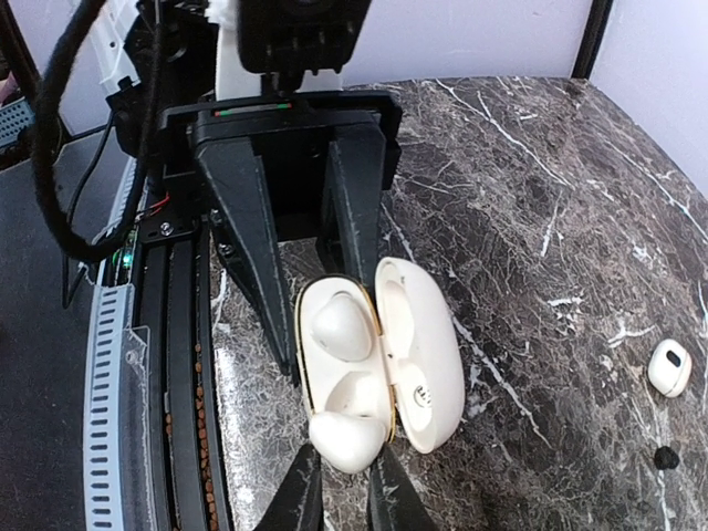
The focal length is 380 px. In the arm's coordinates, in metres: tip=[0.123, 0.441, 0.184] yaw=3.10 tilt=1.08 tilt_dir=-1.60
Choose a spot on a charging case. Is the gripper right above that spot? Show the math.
Charging case: at (409, 371)
Spot straight below the gripper: (349, 490)
Error right in the image: about 0.017 m
Error up in the image: about 0.021 m
Image right, in the arm's axes = (cos(yaw), sin(yaw)) = (cos(3.10), sin(3.10)) = (-0.999, 0.042)
Image up, in the arm's axes = (-sin(yaw), cos(yaw)) = (-0.042, -0.999)
Move = error right * image right + error up * image up = 0.017 * (-0.999, 0.042) + 0.021 * (-0.042, -0.999) = (-0.018, -0.020) m
New position = tip + move = (0.123, 0.441) + (-0.018, -0.020) = (0.105, 0.421) m
Length of the move = sqrt((-0.018)^2 + (-0.020)^2) = 0.027 m
Lined up (within 0.02 m)? 0.027 >= 0.02, so no
